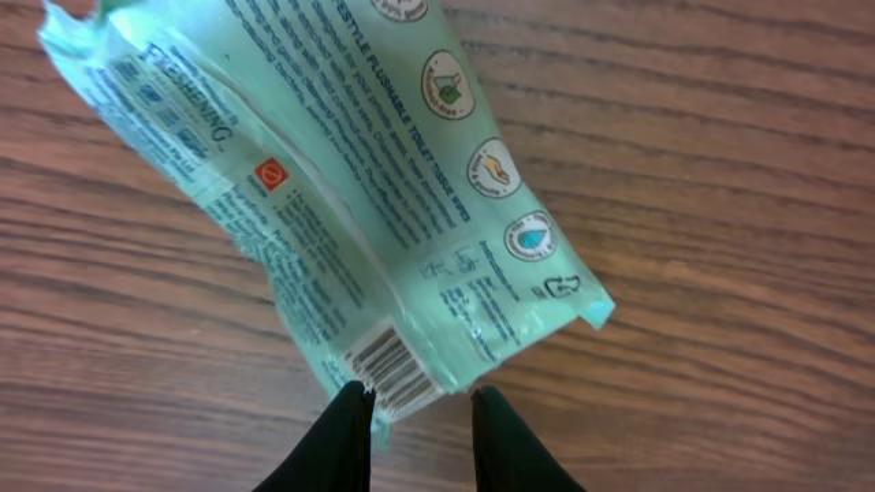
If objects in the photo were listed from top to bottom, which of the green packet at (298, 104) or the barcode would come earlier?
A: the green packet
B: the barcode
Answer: A
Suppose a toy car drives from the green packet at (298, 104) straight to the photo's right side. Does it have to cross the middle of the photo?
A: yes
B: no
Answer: A
